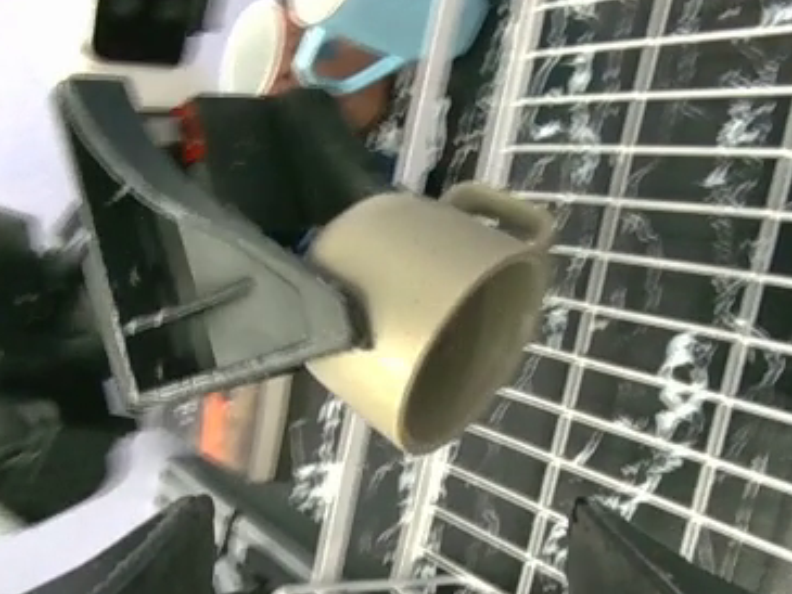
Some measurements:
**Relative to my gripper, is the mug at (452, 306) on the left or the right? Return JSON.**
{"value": "right"}

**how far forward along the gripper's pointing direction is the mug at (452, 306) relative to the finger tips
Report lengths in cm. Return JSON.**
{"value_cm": 7}

